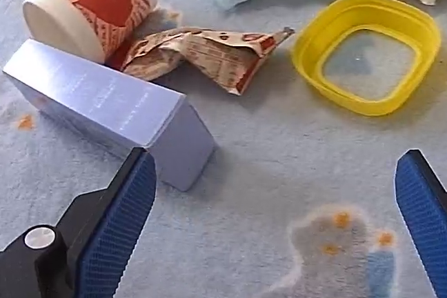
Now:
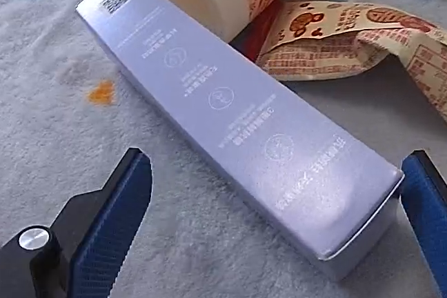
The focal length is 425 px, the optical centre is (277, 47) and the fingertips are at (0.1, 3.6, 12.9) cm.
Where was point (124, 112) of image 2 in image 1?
[40, 130]
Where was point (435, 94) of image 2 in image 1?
[209, 71]
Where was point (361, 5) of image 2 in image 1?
[172, 29]
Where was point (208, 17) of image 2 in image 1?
[85, 56]
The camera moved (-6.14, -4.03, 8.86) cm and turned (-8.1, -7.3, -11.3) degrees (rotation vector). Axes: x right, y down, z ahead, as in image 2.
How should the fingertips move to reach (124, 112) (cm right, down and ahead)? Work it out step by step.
Match in image 1: (40, 130)
Lens distortion: significant, but it mostly cancels in the depth
Corrected for the turn = (40, 130) rotated by (8.1, 7.3, 11.3) degrees = (103, 27)
Shift in y = 27 - 112 = -85 px
Pixels from centre = 27 - 47 = -20 px
Depth = (focal length × move down - pixels from centre × move ahead) / shift = (425 × (-4.03) - (-20) × 8.86) / (-85) = (-1712.75 - (-177.2)) / (-85) = -1535.55 / (-85) = 18.1 cm
Right of the camera ≈ -6.8 cm
Down from the camera ≈ 2.9 cm
From the fingertips = (right, down, depth) - fingertips = (-6.8, 2.9, 18.1) - (0.1, 3.6, 12.9) = (-6.9, -0.7, 5.2) cm
Would the fingertips close on that exact spot? no
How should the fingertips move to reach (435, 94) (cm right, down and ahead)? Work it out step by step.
Match in image 1: (209, 71)
Lens distortion: small
Corrected for the turn = (209, 71) rotated by (8.1, 7.3, 11.3) degrees = (266, 3)
Shift in x = 266 - 435 = -169 px
Pixels from centre = 266 - 277 = -11 px
Depth = (focal length × move right - pixels from centre × move ahead) / shift = (425 × (-6.14) - (-11) × 8.86) / (-169) = (-2609.5 - (-97.46)) / (-169) = -2512.04 / (-169) = 14.9 cm
Right of the camera ≈ 5.9 cm
Down from the camera ≈ 1.7 cm
From the fingertips = (right, down, depth) - fingertips = (5.9, 1.7, 14.9) - (0.1, 3.6, 12.9) = (5.8, -1.9, 2.0) cm
Would the fingertips close on that exact spot? no
